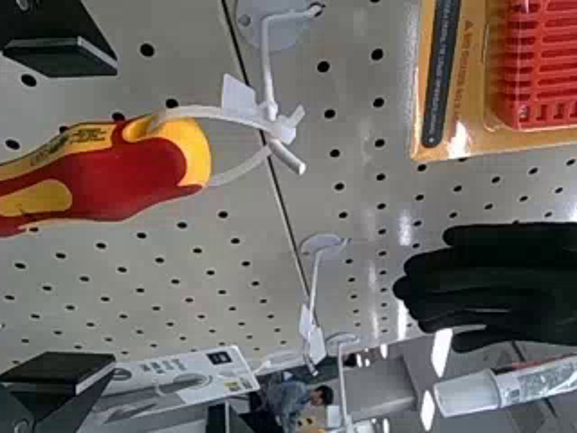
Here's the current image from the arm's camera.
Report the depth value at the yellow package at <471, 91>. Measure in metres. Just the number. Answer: 0.132
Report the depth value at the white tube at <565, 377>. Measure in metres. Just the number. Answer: 0.385
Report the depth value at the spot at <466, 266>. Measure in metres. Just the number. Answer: 0.239
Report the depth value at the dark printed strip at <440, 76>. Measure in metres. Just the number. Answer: 0.129
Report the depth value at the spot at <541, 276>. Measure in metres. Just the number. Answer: 0.224
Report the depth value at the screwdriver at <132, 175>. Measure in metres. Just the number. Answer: 0.119
